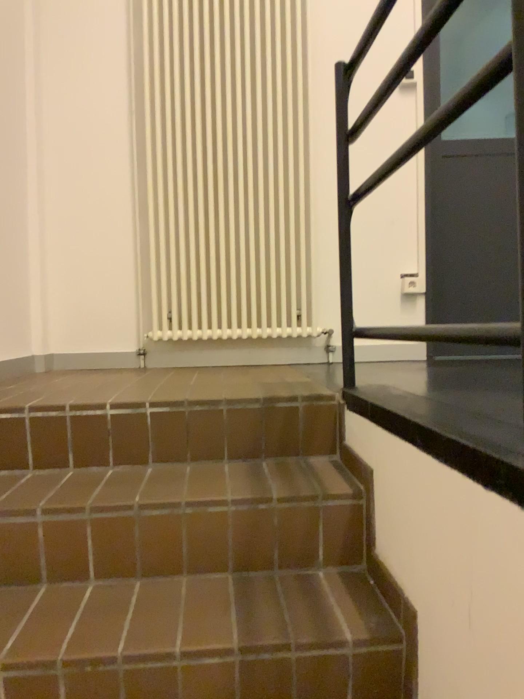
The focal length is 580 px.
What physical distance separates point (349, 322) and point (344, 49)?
166 centimetres

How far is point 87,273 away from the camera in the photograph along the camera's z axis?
277 centimetres

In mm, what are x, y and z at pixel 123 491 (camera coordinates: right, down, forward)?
(-325, 352, 1363)

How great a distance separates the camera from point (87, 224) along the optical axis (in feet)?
9.07

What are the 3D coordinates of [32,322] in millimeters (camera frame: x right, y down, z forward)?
(-967, -83, 2457)

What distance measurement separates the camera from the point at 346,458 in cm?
156

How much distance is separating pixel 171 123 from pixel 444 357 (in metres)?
1.63

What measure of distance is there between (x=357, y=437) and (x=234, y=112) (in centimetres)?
176

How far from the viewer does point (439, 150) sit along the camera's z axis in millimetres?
2793

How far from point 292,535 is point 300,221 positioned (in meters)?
1.68

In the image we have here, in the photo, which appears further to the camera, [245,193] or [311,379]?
[245,193]

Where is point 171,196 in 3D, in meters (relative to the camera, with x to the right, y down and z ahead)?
(-0.41, -0.67, 2.68)

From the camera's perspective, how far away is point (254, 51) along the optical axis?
2623 millimetres

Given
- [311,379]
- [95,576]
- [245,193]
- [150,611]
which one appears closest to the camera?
[150,611]

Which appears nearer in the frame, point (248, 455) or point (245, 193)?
point (248, 455)

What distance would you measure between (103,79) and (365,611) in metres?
2.56

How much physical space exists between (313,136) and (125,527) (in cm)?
198

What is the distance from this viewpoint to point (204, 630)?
110 cm

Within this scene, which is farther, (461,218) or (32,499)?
(461,218)

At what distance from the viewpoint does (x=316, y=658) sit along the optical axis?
1064 millimetres

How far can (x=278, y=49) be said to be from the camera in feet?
8.61

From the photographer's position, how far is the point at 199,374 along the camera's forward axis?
2.03m

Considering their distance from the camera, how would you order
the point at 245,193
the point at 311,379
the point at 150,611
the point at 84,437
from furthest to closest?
the point at 245,193
the point at 311,379
the point at 84,437
the point at 150,611
